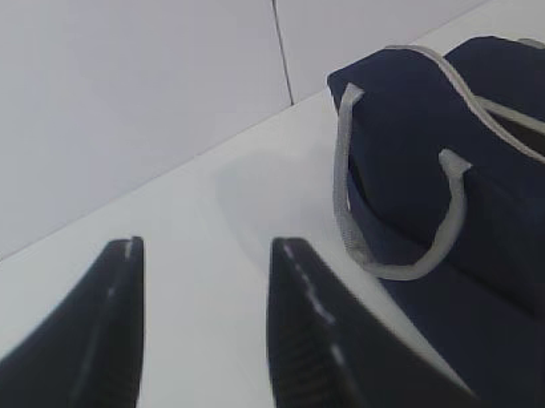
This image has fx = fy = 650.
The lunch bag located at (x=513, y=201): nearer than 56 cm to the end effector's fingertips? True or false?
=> True.
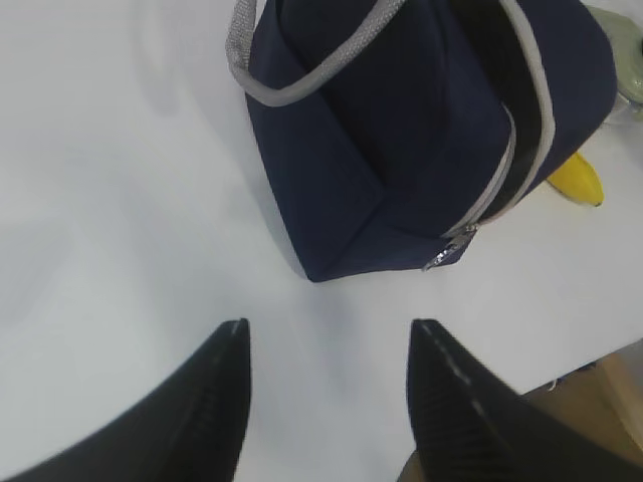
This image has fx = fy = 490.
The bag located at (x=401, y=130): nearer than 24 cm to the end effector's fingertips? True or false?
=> True.
